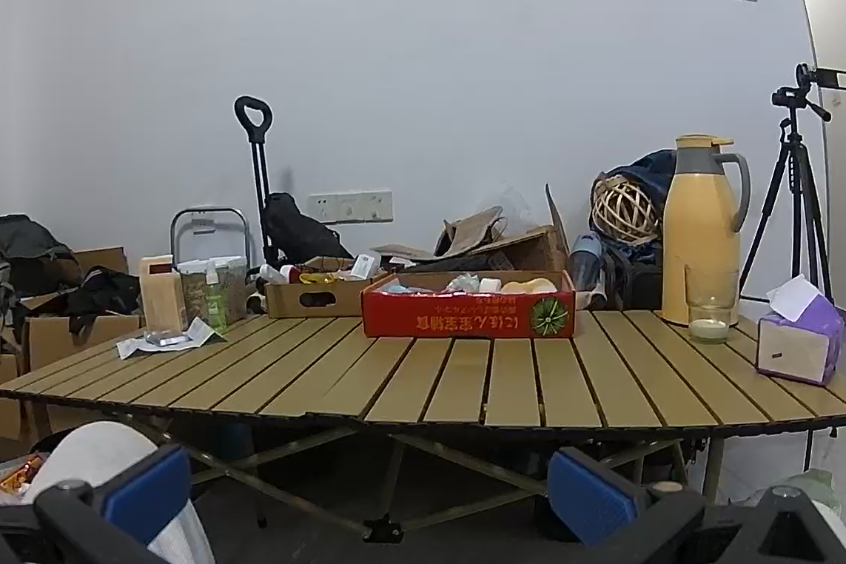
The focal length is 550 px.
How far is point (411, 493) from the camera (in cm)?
68.8
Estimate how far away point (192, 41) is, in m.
1.632
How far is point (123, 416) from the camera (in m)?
0.673
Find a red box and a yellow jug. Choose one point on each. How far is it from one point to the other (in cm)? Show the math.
Red box: at (425, 317), depth ≈ 83.9 cm
Yellow jug: at (700, 223), depth ≈ 74.8 cm
Difference across the image ≈ 46.0 cm
Depth difference = 83.9 − 74.8 = 9.1 cm
Total distance = √(difference across the image² + depth difference²) = √(46.0² + 9.1²) = 46.9 cm
